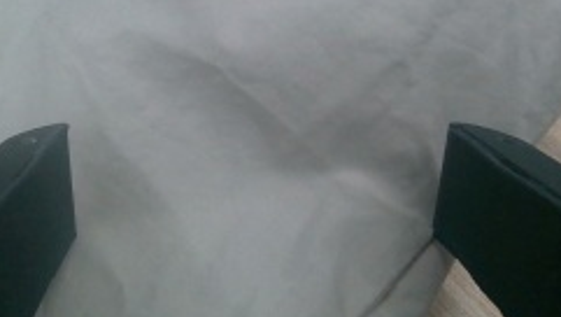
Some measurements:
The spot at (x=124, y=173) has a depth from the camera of 92 mm.
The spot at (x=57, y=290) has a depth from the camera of 82 mm.
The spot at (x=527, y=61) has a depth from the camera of 107 mm.
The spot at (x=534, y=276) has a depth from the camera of 76 mm.
